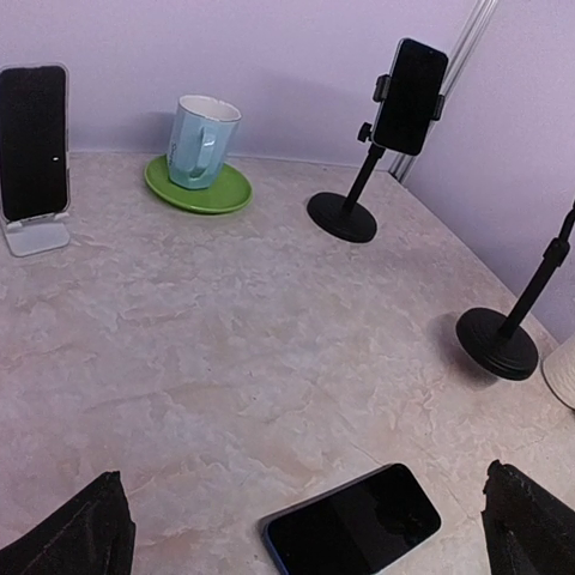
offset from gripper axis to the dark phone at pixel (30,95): 24.7 cm left, then 11.2 cm up
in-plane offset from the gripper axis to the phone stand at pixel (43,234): 26.6 cm left, then 2.9 cm down
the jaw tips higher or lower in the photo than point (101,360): lower
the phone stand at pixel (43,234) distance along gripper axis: 30.4 cm
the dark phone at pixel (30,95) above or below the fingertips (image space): above
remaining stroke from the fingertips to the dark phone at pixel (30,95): 28.7 cm
